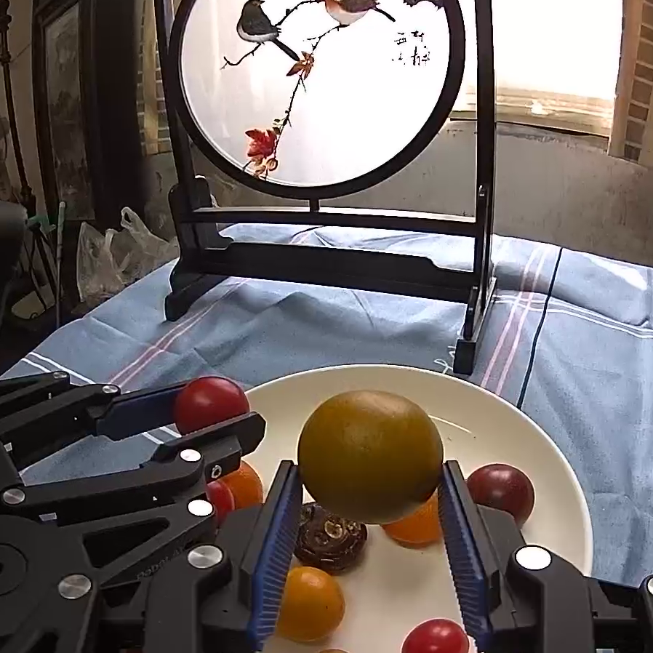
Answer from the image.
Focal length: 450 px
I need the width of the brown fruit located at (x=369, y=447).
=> Around 1.5 inches.
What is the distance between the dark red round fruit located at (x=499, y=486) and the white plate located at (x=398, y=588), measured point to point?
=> Around 3.0 inches.
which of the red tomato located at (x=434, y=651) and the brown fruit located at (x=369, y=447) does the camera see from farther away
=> The red tomato.
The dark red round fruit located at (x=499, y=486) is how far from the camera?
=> Around 8.8 inches.
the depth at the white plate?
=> Around 8.4 inches.
